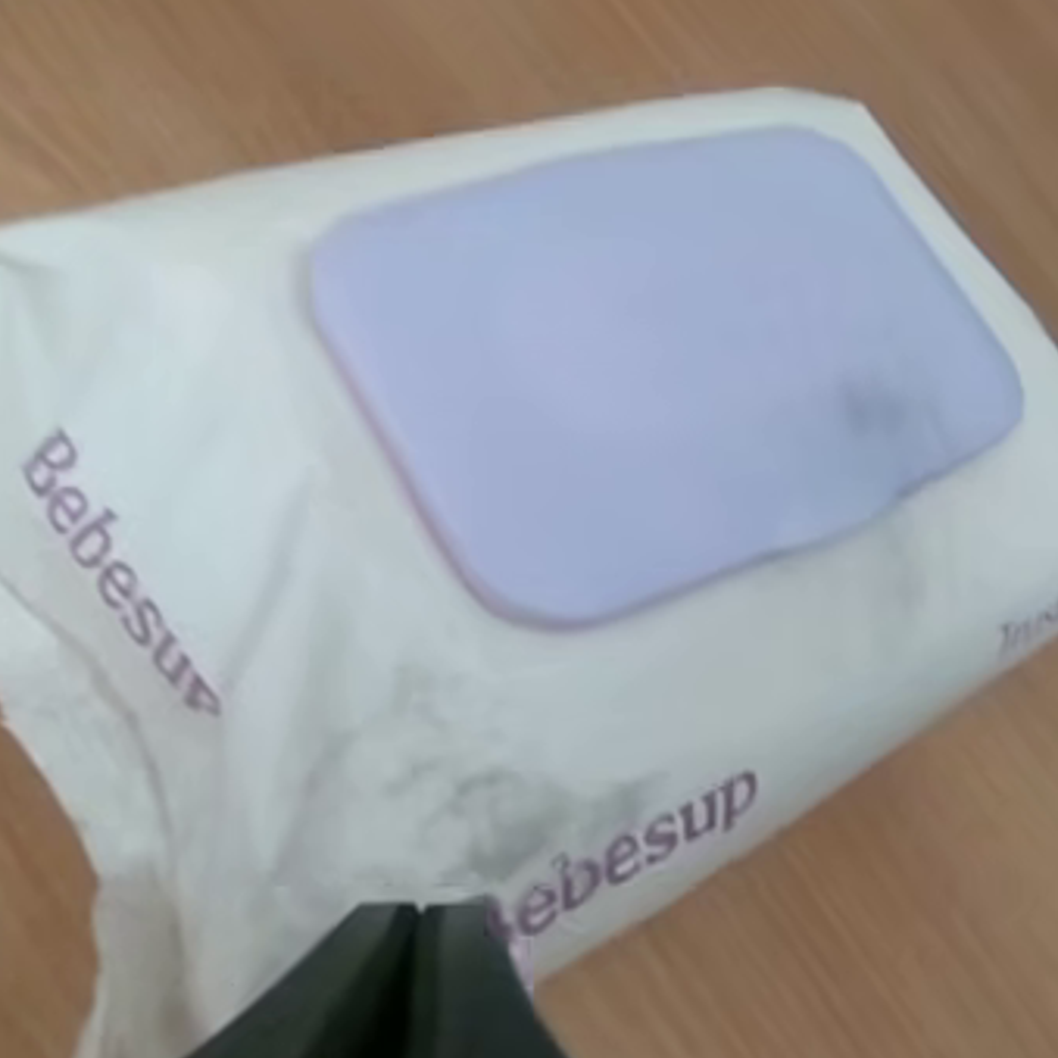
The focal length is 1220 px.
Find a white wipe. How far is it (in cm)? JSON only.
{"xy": [85, 432], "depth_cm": 15.6}
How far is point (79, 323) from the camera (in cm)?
16.2
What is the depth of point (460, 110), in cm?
29.3
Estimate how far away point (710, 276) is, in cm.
18.5
